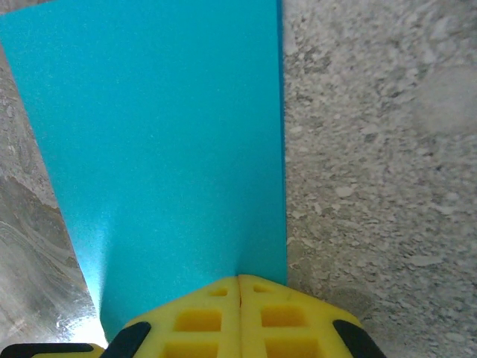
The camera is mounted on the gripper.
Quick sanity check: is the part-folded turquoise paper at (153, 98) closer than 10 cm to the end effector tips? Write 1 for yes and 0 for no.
1
